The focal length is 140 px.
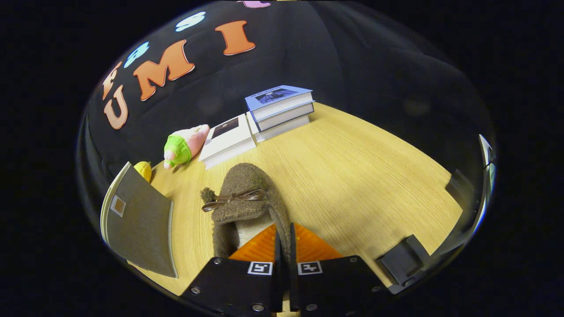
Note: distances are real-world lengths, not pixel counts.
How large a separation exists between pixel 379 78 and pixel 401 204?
0.73m

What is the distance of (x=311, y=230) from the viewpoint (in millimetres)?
171

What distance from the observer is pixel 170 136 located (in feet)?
1.19

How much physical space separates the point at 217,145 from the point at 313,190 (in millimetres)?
306

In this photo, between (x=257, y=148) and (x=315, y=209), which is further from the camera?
(x=257, y=148)

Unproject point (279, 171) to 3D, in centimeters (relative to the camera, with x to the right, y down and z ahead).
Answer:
(-1.3, 1.5, 27.8)

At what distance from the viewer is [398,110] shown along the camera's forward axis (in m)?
0.53

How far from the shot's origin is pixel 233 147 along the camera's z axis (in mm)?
361

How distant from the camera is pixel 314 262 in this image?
6.7 centimetres

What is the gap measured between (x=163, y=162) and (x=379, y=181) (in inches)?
34.74

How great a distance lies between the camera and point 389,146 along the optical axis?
0.24 meters

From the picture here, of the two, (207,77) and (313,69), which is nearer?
(207,77)

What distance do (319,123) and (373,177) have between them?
23.9 cm

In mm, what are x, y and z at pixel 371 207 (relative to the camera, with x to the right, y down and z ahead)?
(121, 69, 169)

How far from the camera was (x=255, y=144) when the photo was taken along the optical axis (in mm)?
380

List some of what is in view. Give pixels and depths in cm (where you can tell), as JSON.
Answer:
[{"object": "wooden desk", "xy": [361, 176], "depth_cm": 21.6}, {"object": "brown fuzzy shoe", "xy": [247, 198], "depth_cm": 15.1}, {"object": "storage box", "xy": [136, 220]}]

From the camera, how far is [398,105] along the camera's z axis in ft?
1.66

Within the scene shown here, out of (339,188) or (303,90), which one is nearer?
(339,188)
